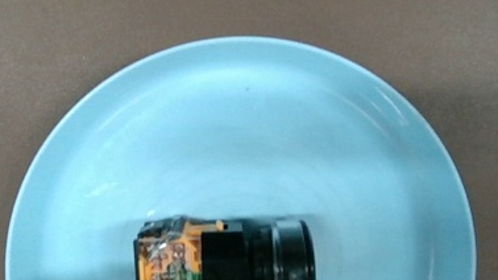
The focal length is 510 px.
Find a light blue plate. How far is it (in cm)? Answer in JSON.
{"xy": [232, 126], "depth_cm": 20.7}
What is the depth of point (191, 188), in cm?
21.1
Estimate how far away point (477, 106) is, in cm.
21.6
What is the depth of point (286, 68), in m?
0.199
